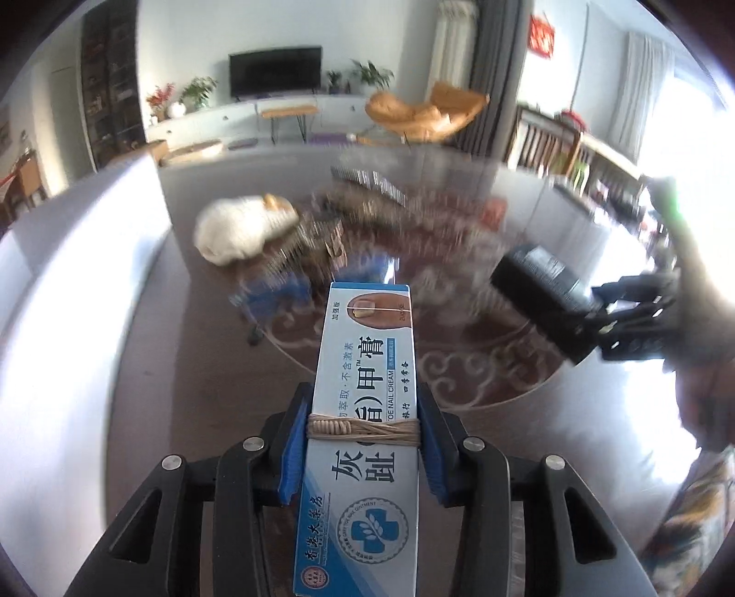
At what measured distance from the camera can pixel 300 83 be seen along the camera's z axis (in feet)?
6.27

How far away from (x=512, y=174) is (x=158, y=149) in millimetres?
2578

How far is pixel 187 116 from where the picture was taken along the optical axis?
5.602 feet

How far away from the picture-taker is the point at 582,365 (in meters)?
0.19

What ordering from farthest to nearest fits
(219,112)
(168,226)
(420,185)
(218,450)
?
(219,112), (420,185), (168,226), (218,450)

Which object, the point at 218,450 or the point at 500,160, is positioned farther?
the point at 500,160

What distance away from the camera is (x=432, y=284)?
231 millimetres

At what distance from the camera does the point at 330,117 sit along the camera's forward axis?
2107mm

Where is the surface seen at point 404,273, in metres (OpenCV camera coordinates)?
(0.037, -0.036, 0.237)

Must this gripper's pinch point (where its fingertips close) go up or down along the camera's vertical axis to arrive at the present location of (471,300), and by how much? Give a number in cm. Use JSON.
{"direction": "up", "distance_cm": 4.8}

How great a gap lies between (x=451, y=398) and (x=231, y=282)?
0.611ft

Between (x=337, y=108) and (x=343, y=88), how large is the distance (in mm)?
278

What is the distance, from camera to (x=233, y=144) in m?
2.03

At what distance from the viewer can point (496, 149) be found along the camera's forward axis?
2.03 meters

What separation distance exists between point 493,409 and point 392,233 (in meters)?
0.19

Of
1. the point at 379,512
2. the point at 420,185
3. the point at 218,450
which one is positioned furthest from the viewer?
the point at 420,185

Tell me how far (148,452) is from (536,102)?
2952mm

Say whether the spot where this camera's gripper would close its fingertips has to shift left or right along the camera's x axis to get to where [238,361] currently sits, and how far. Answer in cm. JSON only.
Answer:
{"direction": "left", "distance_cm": 7.8}

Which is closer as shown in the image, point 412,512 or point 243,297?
point 412,512

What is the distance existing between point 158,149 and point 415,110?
6.935 feet

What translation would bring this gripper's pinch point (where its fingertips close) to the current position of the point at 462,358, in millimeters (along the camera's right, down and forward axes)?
(70, -5, 54)

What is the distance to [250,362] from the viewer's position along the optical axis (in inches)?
6.67

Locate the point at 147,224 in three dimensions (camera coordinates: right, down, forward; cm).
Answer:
(-20.6, -8.8, 20.7)

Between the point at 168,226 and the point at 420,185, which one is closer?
the point at 168,226

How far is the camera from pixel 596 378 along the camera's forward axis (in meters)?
0.18

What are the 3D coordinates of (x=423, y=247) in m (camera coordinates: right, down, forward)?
(0.062, -0.066, 0.267)

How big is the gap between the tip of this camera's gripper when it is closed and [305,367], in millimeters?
52
